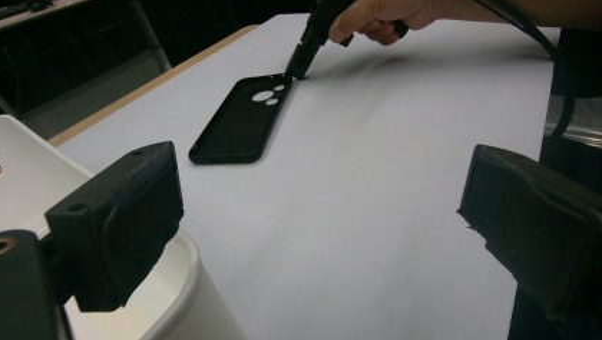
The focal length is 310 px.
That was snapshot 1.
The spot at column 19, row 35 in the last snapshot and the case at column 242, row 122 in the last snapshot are 0.998 m apart.
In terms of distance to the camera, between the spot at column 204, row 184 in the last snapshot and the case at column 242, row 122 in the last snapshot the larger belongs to the case at column 242, row 122 in the last snapshot.
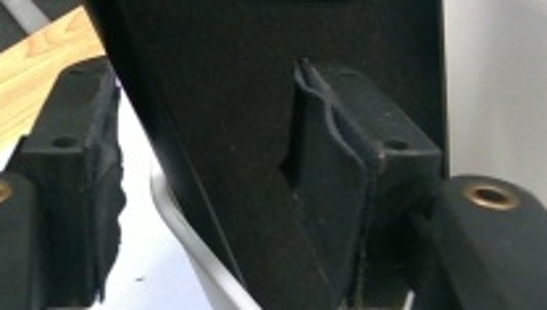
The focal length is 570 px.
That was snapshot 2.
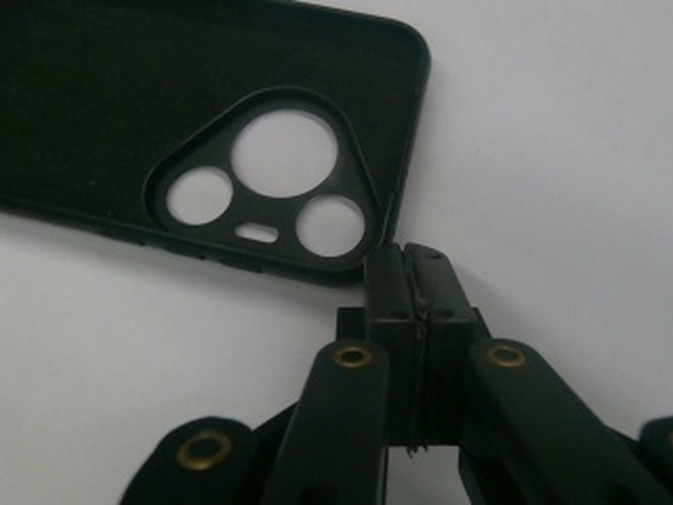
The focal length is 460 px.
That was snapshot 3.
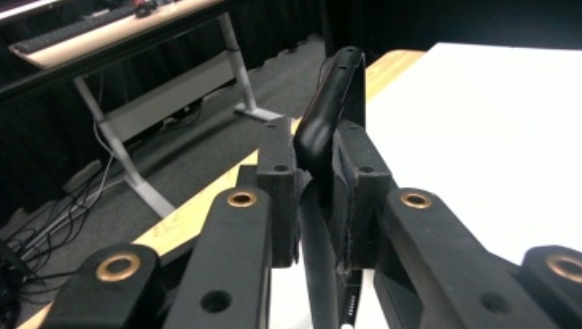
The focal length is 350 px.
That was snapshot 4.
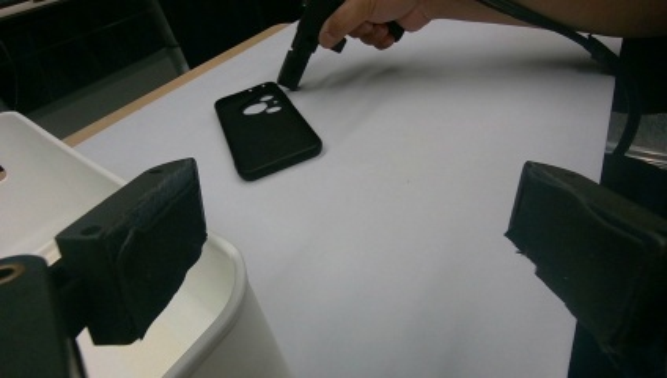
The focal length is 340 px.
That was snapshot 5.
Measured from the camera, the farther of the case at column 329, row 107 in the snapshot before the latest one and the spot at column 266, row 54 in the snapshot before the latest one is the spot at column 266, row 54 in the snapshot before the latest one.
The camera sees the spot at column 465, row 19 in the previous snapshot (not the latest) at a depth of 1.191 m.
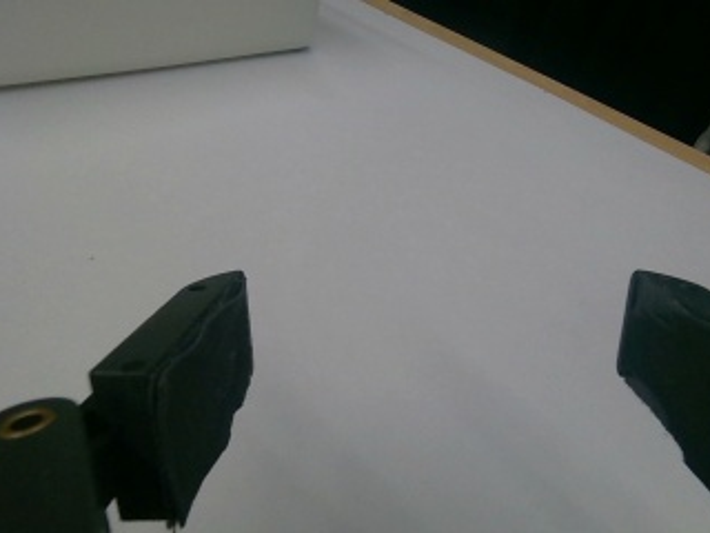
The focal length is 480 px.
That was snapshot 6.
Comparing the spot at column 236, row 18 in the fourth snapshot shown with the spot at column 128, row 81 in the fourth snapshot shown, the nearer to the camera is the spot at column 128, row 81 in the fourth snapshot shown.
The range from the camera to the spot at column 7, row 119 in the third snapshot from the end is 1.520 m.
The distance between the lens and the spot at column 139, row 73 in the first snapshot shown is 1.730 m.
